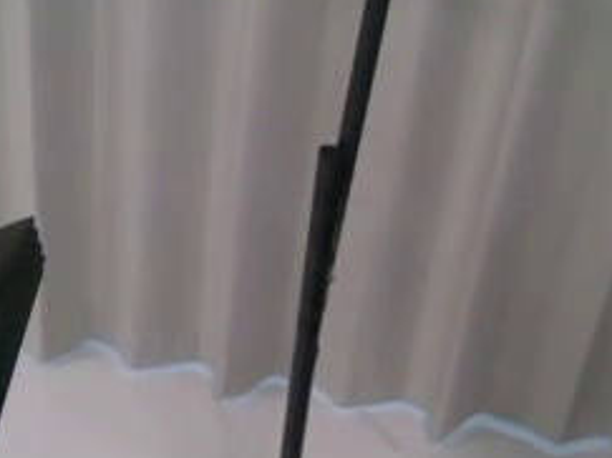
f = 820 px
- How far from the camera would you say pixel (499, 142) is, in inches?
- 52.0 inches, roughly.
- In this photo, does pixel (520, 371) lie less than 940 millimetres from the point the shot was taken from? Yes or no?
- no
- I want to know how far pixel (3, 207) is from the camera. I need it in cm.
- About 146.4 centimetres.
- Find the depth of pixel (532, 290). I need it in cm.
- About 143.9 centimetres from the camera.
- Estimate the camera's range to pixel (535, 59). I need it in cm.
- The camera is 125.3 centimetres from pixel (535, 59).
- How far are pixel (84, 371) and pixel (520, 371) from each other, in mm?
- Roughly 822 millimetres in a straight line.
